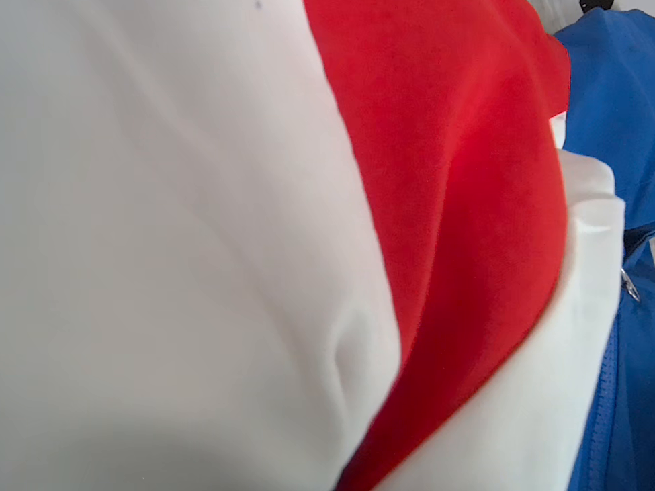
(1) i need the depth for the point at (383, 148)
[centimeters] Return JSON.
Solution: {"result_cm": 8.3}
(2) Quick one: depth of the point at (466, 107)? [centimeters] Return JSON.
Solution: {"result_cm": 9.2}
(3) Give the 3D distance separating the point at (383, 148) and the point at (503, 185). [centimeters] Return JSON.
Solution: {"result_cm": 3.0}
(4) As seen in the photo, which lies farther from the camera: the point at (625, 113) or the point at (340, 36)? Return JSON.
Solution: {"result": "point at (625, 113)"}
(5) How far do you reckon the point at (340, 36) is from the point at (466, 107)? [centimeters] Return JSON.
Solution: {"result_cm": 2.9}
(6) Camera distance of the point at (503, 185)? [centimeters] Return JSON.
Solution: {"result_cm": 9.6}
